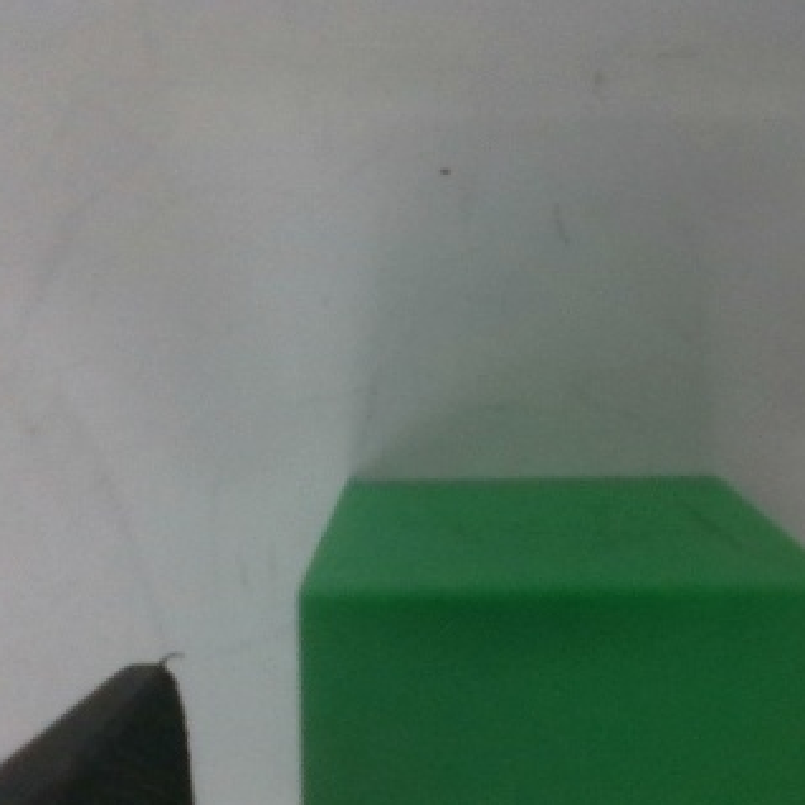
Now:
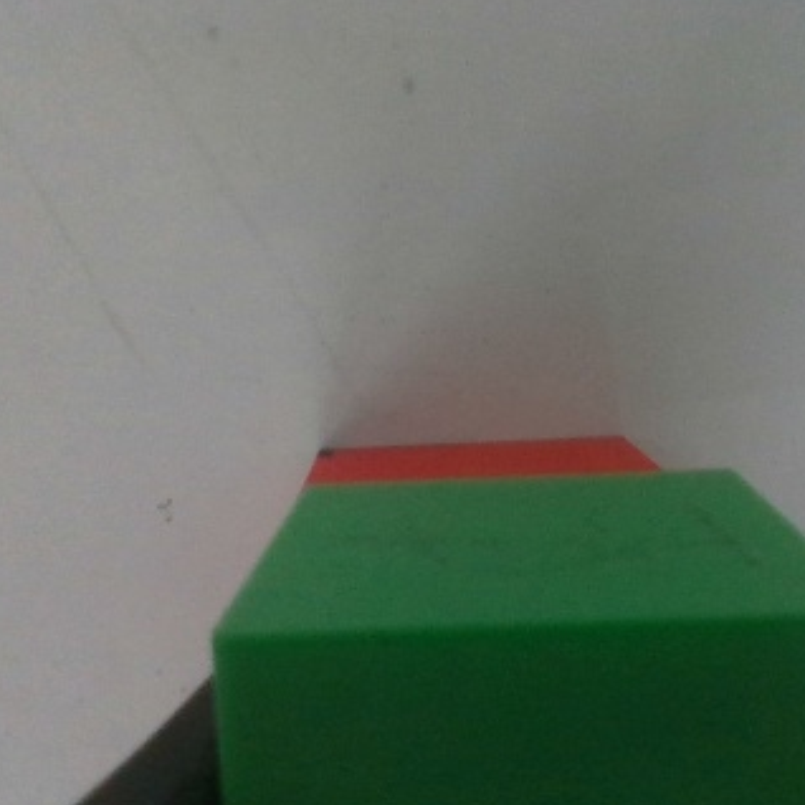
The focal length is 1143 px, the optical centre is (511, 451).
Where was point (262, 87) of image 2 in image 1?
out of view
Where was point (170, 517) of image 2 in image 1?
out of view
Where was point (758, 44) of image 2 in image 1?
out of view
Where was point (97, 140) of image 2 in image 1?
out of view
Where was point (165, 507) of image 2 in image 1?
out of view
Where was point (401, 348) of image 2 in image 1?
out of view
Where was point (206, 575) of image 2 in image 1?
out of view
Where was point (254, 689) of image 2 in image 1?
on the gripper
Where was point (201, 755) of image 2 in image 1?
on the gripper
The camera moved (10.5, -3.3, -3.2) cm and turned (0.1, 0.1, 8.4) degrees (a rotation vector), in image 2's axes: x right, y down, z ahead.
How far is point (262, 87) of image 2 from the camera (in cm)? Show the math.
In image 1: out of view, so can't triangulate
Depth ≈ 17.1 cm
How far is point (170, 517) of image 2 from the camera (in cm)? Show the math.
In image 1: out of view, so can't triangulate
Depth ≈ 18.0 cm
